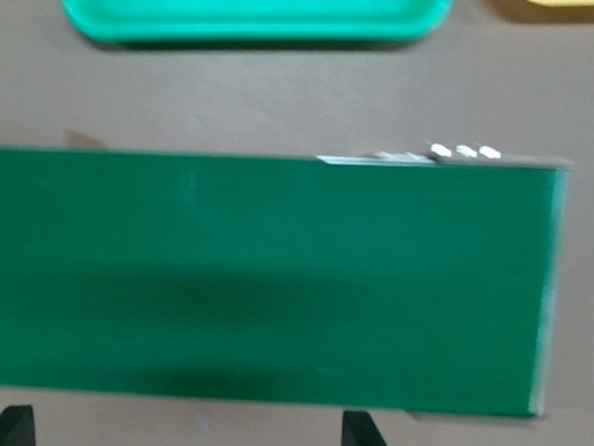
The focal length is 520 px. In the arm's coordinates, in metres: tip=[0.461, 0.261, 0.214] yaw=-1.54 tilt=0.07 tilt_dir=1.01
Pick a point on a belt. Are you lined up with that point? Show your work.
Belt: at (172, 273)
Where the gripper would land: (222, 315)
Gap right in the image ≈ -0.029 m
Gap up in the image ≈ 0.025 m
Image right, in the arm's axes = (cos(yaw), sin(yaw)) = (cos(-1.54), sin(-1.54)) = (0.031, -1.000)
Image up, in the arm's axes = (-sin(yaw), cos(yaw)) = (1.000, 0.031)
Move = gap right × image right + gap up × image up = -0.029 × (0.031, -1.000) + 0.025 × (1.000, 0.031) = (0.024, 0.030) m
New position = tip + move = (0.461, 0.261) + (0.024, 0.030) = (0.485, 0.291) m
Length of the move = √(0.024² + 0.030²) = 0.038 m
Lined up (within 0.02 m)? 0.038 ≥ 0.02, so no
